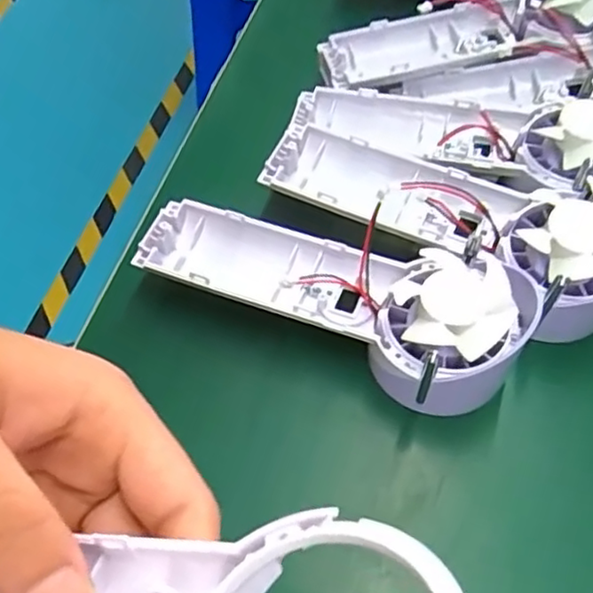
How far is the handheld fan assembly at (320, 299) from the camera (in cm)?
29.5
